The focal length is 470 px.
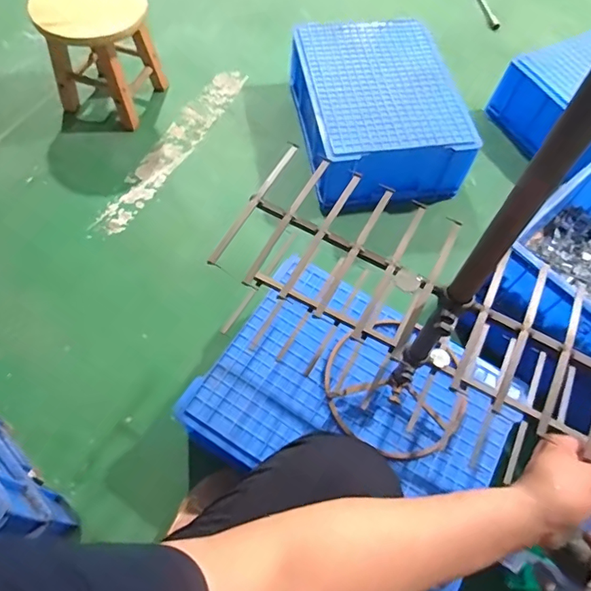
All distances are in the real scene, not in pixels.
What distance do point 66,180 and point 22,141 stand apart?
16.1cm

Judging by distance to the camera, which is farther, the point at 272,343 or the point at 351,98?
the point at 351,98

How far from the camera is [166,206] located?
3.596 ft

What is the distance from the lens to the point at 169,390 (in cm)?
89.5

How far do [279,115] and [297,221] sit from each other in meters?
0.840

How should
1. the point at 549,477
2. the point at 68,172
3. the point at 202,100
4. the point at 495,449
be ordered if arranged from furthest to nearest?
the point at 202,100, the point at 68,172, the point at 495,449, the point at 549,477

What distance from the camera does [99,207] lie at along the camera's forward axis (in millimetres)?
1081

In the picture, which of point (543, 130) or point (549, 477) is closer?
point (549, 477)

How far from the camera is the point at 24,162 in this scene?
1115mm

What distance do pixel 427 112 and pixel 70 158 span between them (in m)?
0.829

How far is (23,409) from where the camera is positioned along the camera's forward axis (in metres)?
0.860

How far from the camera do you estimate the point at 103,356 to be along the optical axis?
36.88 inches

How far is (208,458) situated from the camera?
822mm

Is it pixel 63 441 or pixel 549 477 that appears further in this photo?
pixel 63 441

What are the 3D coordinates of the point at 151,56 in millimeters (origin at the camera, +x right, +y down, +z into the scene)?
(-339, -566, 1116)

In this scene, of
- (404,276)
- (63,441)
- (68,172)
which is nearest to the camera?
(404,276)

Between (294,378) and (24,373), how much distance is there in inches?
20.90

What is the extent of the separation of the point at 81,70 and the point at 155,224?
0.476 m

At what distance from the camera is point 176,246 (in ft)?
3.474

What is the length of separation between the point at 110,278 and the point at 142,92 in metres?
0.544

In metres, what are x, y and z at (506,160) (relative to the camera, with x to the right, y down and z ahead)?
(0.540, -0.345, 1.209)

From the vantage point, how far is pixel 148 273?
1.027 metres

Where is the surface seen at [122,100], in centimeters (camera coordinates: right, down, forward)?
(-40.8, -46.1, 111.6)
